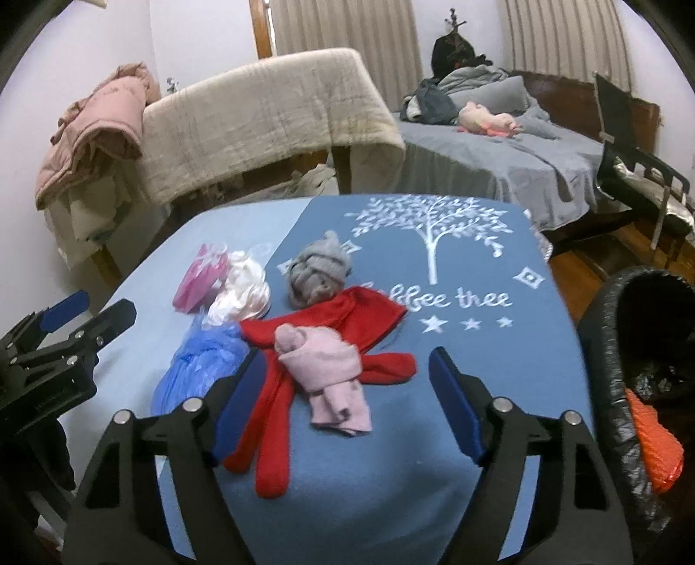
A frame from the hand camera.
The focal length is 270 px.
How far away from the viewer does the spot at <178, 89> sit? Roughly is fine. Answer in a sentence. The distance between the lens and the spot at <178, 89> is 60 in.
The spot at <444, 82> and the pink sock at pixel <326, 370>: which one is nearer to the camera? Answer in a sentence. Of the spot at <444, 82> and the pink sock at pixel <326, 370>, nearest the camera position is the pink sock at pixel <326, 370>.
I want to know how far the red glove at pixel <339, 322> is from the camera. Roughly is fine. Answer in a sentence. By my estimate, the red glove at pixel <339, 322> is 8 in from the camera.
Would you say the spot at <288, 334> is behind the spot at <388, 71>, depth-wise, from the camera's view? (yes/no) no
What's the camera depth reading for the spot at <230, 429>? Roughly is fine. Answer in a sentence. Looking through the camera, the spot at <230, 429> is about 3 in away.
